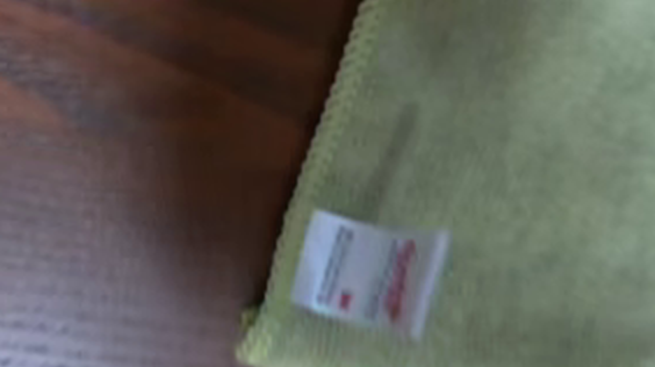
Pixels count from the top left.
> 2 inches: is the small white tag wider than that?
no
